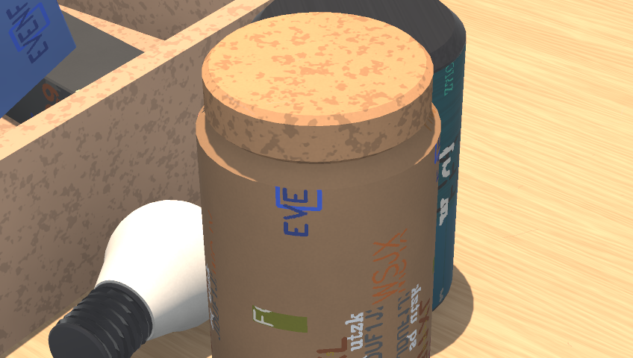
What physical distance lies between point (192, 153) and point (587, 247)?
0.529 feet

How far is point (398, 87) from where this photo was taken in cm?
35.1

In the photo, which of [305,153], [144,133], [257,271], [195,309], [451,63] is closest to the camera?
[305,153]

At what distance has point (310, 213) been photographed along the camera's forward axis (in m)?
0.35

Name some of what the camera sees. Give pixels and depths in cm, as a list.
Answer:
- bulb (140,286): 44.2 cm

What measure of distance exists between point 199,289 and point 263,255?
0.09m

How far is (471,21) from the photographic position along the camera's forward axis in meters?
0.69

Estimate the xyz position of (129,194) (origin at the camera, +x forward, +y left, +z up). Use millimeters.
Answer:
(500, 71, -6)

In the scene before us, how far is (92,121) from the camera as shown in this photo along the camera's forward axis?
0.47 metres

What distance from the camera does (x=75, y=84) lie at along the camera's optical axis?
0.56m

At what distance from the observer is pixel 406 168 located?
0.35 metres

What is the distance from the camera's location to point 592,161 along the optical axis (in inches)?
22.45

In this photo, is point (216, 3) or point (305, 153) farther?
point (216, 3)

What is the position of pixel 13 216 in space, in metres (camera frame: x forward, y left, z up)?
(0.450, 0.104, -0.013)

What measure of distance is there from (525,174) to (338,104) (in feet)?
0.77

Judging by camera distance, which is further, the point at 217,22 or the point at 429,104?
the point at 217,22

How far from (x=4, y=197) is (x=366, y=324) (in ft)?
0.47

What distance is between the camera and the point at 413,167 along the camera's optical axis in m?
0.36
